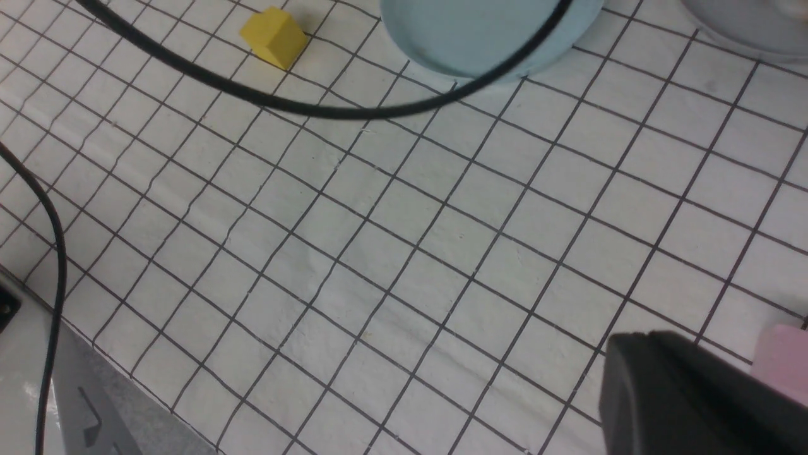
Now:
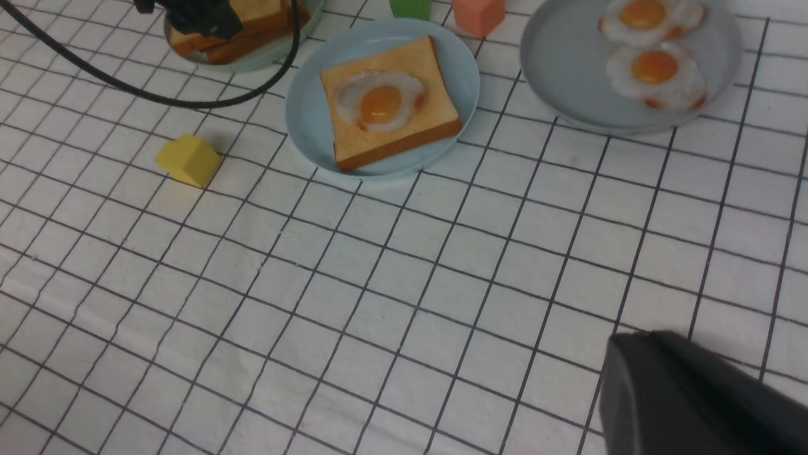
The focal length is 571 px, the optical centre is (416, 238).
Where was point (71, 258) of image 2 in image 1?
[149, 129]
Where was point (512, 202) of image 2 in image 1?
[627, 127]
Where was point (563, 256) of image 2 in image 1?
[677, 198]
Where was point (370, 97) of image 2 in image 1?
out of view
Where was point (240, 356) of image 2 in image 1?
[310, 254]
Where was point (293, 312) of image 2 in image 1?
[366, 217]
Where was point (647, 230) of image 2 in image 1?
[785, 181]
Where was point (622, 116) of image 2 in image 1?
[779, 39]
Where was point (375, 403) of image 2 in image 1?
[441, 325]
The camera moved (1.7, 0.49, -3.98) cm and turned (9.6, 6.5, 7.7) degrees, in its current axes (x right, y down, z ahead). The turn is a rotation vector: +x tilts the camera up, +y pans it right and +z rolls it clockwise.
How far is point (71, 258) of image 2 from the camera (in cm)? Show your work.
Same point in image 1: (149, 129)
Lens distortion: small
With the camera's turn undone = (149, 129) rotated by (-9.6, -6.5, -7.7) degrees = (63, 265)
Parallax in x = 63 - 71 = -8 px, too small to triangulate
Depth by eye ≈ 56.8 cm
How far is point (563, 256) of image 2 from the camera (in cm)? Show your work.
Same point in image 1: (677, 198)
Lens distortion: small
With the camera's turn undone = (677, 198) rotated by (-9.6, -6.5, -7.7) degrees = (601, 264)
Parallax in x = 601 - 563 = 38 px
Pixels from centre = 601 - 416 = 185 px
Depth = (focal length · move right - pixels from centre · move ahead) / parallax = (571 · 1.7 - 185 · (-3.98)) / 38 = (970.7 - (-736.3)) / 38 = 1707 / 38 = 44.9 cm
